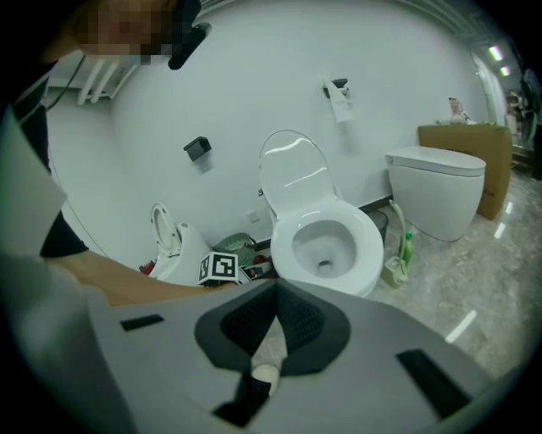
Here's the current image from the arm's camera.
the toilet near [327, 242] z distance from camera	629 millimeters.
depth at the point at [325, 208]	548 millimeters.
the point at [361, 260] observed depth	260 millimeters.
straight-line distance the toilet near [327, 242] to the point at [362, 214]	277 millimeters.
